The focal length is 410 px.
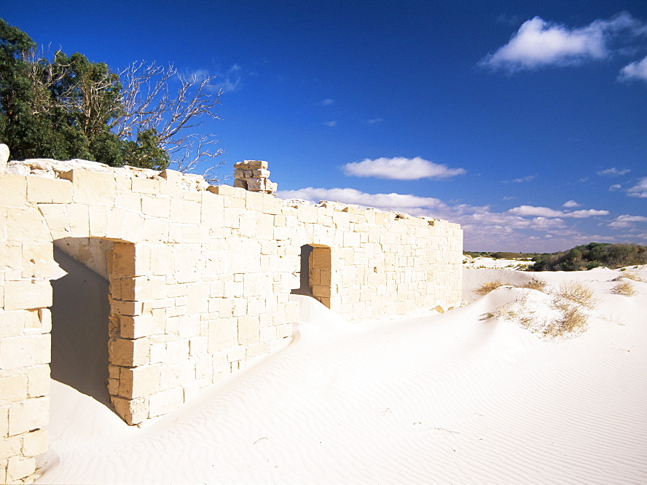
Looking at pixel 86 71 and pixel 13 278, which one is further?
pixel 86 71

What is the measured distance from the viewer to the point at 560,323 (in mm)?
10216

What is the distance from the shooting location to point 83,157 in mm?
13753

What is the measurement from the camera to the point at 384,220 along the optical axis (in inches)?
442

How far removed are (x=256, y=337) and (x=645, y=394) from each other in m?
6.74

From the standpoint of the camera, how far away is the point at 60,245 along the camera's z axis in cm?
842

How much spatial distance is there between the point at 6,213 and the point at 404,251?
31.5 ft

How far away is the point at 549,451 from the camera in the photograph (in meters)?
5.27

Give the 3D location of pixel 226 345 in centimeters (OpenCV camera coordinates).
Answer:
(-159, 170, 679)

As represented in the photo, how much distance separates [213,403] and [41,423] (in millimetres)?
2126

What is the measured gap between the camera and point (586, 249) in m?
33.1

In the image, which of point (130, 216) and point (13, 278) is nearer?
point (13, 278)

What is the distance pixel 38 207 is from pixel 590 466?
7.07 meters

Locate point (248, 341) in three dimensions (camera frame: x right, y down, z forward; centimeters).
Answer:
(-130, 172, 717)

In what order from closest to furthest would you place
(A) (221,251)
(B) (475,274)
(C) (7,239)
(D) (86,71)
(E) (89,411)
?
(C) (7,239)
(E) (89,411)
(A) (221,251)
(D) (86,71)
(B) (475,274)

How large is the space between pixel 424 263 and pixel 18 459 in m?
11.0

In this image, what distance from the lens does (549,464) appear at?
499cm

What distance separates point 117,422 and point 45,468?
1.00 meters

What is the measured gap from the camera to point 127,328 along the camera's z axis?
18.4 feet

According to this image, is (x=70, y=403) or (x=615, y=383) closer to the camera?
(x=70, y=403)

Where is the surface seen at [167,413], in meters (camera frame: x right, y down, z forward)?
(-2.23, 2.44, 5.89)

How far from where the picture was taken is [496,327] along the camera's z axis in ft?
31.1

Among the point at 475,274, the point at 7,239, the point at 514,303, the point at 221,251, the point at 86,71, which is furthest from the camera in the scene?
the point at 475,274
